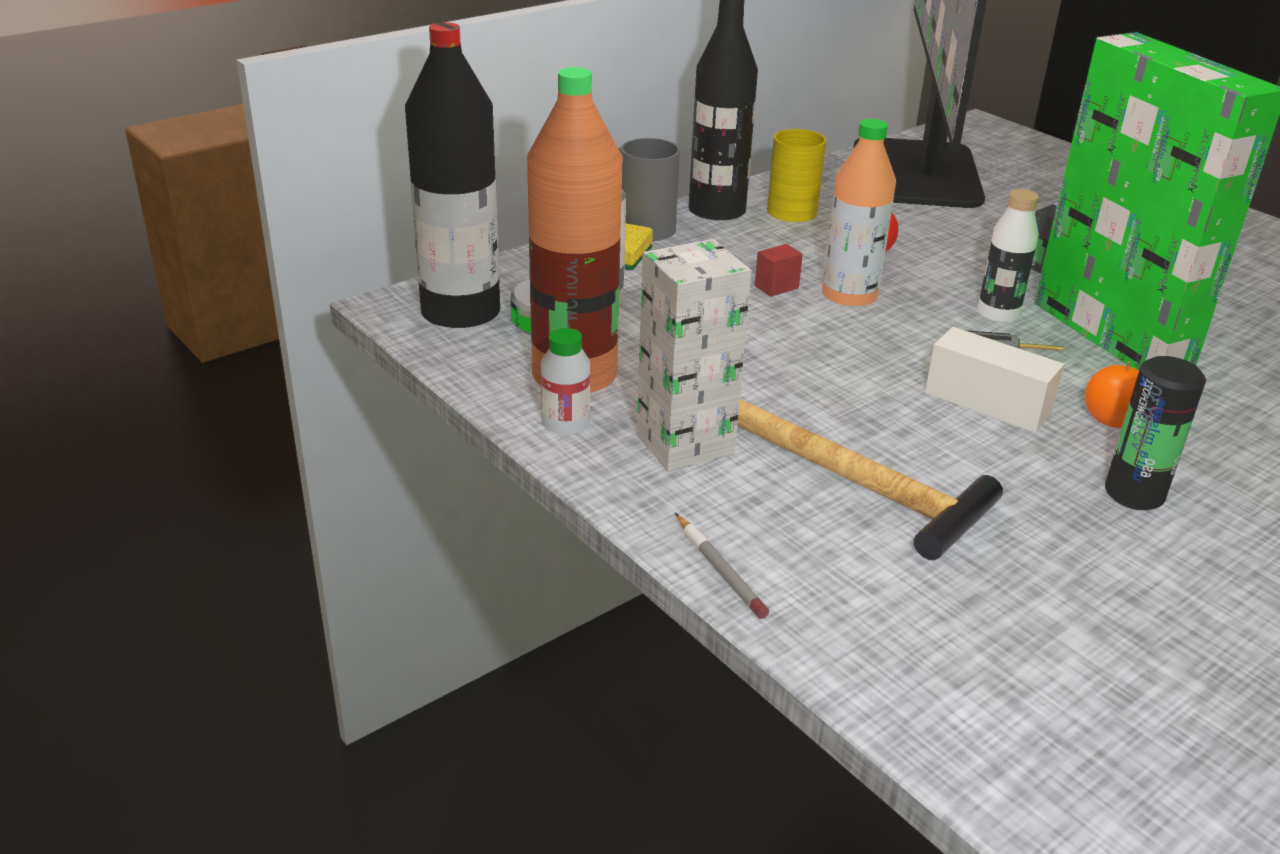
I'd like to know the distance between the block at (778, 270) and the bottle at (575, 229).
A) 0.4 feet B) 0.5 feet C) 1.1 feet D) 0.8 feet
C
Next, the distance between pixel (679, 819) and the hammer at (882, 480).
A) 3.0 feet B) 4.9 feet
A
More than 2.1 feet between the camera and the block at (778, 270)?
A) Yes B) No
A
